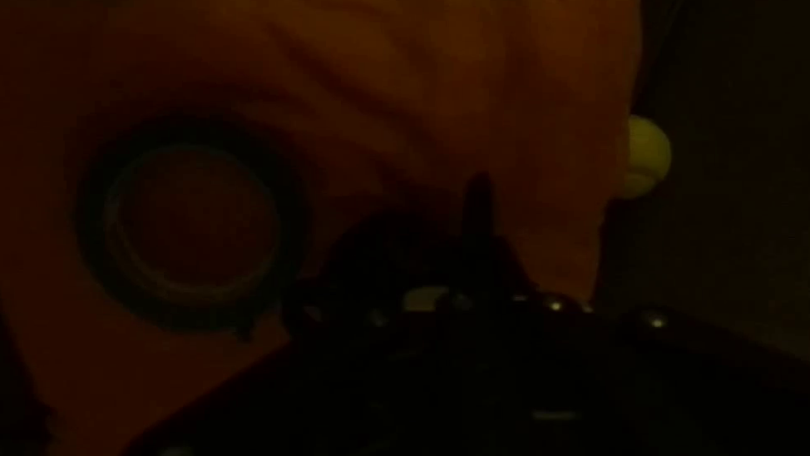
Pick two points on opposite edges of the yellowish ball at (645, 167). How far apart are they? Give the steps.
Physical size ≈ 5.1 cm
Endpoints: (640, 196), (653, 123)
Apparent size = sqrt((653 - 640)^2 + (196 - 123)^2) = 74 px
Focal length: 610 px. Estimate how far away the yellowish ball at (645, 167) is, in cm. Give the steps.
Depth = focal length * physical size / apparent size = 610 * 5.1 / 74 = 42.0 cm
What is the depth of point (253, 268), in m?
0.305
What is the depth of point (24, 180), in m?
0.306
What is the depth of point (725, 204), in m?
0.402
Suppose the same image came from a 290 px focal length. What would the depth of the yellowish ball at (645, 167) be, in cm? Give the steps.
Depth = focal length * physical size / apparent size = 290 * 5.1 / 74 = 20.0 cm
